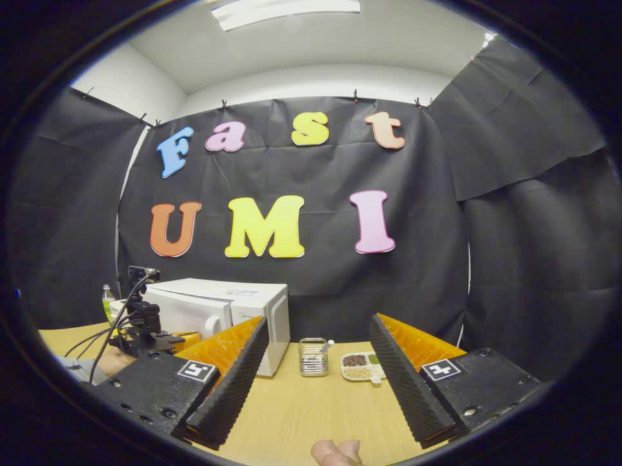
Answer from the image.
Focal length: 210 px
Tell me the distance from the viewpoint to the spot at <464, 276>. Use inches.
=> 30.2 in.
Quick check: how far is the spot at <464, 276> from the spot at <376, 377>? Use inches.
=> 27.3 in.
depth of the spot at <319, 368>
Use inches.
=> 18.2 in.
